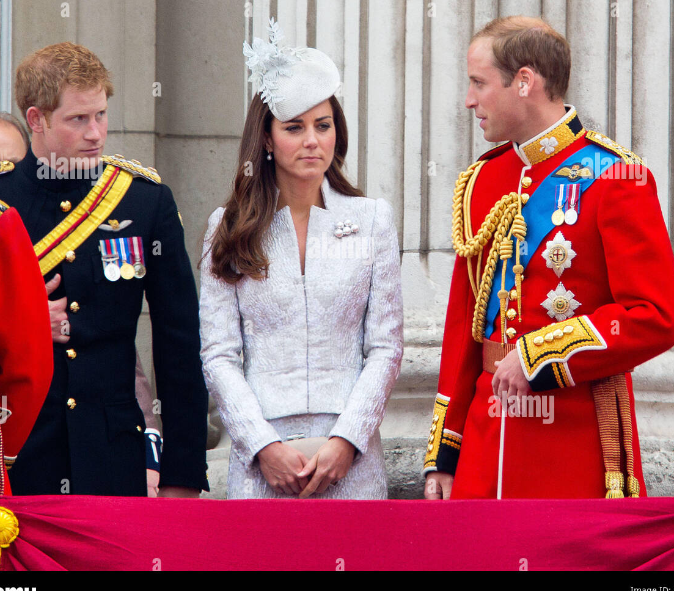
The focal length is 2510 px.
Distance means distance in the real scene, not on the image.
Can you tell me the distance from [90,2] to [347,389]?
6.63m

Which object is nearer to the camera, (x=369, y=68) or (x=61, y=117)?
(x=61, y=117)

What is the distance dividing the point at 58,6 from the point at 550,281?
23.2 ft

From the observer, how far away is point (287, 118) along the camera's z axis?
763 centimetres

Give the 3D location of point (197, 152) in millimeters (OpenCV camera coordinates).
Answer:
(-779, -798, 13988)

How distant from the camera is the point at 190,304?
7927 millimetres

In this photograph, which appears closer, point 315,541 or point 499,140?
point 315,541

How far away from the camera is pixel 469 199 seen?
7712 mm

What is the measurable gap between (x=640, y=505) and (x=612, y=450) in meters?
0.82

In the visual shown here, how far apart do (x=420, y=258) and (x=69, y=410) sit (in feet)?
9.53

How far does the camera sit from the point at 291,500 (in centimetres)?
609

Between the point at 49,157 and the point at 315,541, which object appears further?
the point at 49,157

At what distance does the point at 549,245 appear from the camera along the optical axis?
6.99 meters

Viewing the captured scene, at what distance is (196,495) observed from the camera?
796 centimetres

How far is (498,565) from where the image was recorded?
5.88 metres

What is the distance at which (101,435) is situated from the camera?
763 centimetres

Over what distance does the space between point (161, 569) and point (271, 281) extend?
1800 millimetres

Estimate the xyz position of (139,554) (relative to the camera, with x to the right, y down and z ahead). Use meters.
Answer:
(-0.46, 0.61, 5.92)

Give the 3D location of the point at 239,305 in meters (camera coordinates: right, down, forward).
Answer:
(-0.29, 0.03, 7.56)

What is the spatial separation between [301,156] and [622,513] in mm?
2048

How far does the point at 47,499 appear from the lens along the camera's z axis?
607 cm

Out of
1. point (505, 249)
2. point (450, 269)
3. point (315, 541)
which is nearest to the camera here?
point (315, 541)

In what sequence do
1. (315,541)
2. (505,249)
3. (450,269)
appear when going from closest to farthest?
(315,541) < (505,249) < (450,269)
